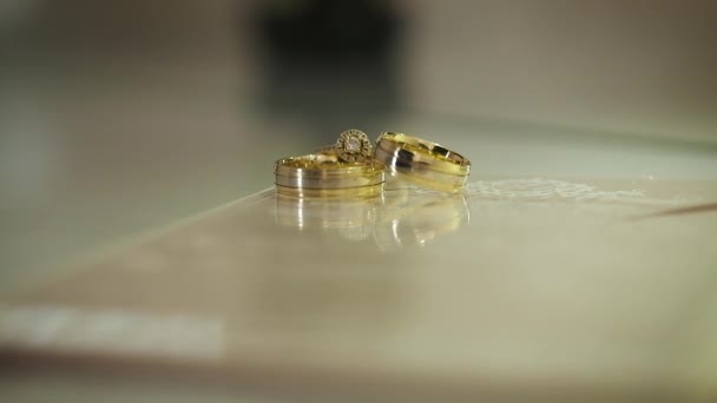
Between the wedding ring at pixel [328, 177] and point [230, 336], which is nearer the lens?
point [230, 336]
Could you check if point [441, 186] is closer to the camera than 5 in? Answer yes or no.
no
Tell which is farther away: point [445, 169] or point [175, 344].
point [445, 169]
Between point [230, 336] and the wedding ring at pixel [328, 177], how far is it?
3.1 in
